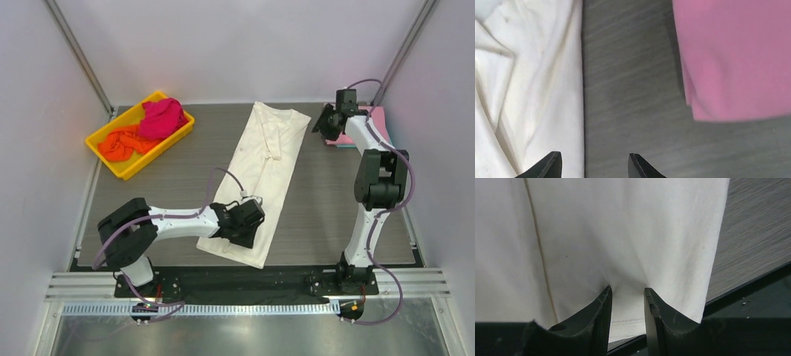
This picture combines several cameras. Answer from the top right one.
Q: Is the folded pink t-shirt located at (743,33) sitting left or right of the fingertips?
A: Going by the photo, right.
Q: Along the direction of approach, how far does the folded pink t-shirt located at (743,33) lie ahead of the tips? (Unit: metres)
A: 0.047 metres in the pointing direction.
